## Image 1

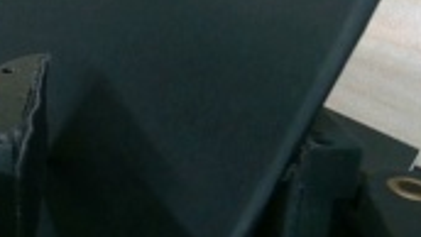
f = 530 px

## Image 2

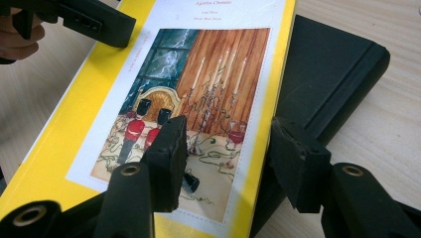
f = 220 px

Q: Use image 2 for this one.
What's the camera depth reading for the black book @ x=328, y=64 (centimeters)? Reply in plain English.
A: Along the camera's viewing axis, the black book @ x=328, y=64 is 12.8 cm out.
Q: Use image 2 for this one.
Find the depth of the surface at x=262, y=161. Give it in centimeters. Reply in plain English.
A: Measured from the camera, the surface at x=262, y=161 is 8.9 cm away.
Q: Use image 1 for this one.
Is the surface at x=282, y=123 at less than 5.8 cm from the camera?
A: No.
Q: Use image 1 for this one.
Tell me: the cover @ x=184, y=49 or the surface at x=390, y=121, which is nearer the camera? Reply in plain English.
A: Checking the cover @ x=184, y=49 against the surface at x=390, y=121, the one with less depth is the cover @ x=184, y=49.
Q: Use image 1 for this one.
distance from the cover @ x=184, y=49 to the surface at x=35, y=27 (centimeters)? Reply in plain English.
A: A string stretched from the cover @ x=184, y=49 to the surface at x=35, y=27 would measure 7.8 cm.
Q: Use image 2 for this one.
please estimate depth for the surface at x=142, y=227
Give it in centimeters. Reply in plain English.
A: The surface at x=142, y=227 has a depth from the camera of 4.5 cm.
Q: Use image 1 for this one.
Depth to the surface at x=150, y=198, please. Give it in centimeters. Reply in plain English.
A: The estimated depth of the surface at x=150, y=198 from the camera is 8.7 cm.
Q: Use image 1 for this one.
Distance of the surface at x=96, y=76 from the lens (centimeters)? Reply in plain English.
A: The z-distance from the camera to the surface at x=96, y=76 is 11.5 cm.
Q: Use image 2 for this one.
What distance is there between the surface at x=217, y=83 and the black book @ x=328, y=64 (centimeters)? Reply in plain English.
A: The distance of the surface at x=217, y=83 from the black book @ x=328, y=64 is about 6.9 cm.
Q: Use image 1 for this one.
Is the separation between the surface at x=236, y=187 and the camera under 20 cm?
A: Yes.
